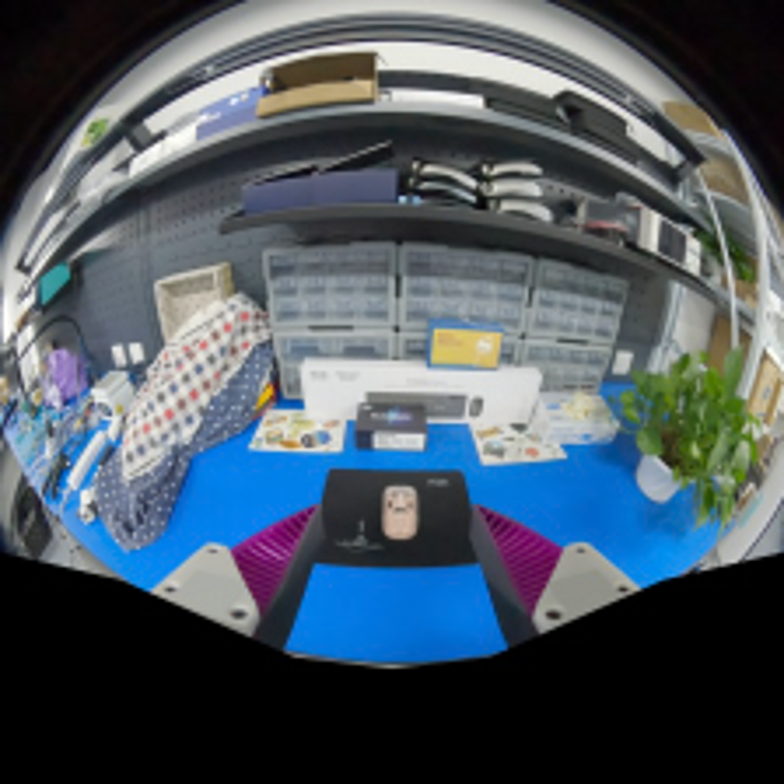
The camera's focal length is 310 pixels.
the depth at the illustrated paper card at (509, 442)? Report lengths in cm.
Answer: Somewhere near 64.8 cm.
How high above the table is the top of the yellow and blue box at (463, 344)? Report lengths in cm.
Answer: It reaches 23.6 cm.
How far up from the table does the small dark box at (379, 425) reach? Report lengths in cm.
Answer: I'd say 5.4 cm.
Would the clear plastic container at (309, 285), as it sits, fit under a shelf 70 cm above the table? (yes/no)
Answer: yes
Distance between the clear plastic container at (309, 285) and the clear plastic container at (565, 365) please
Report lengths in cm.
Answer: The distance is about 64.4 cm.
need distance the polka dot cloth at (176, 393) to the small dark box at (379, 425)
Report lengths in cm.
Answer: Estimated: 44.2 cm.
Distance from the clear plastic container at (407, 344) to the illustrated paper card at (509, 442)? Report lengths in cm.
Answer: About 31.8 cm apart.
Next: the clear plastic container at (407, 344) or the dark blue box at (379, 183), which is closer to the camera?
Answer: The nearer one is the dark blue box.
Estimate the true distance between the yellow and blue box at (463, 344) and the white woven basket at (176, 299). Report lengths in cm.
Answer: Around 86.4 cm.
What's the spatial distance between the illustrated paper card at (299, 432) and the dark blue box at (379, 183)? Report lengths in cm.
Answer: Roughly 54.0 cm.
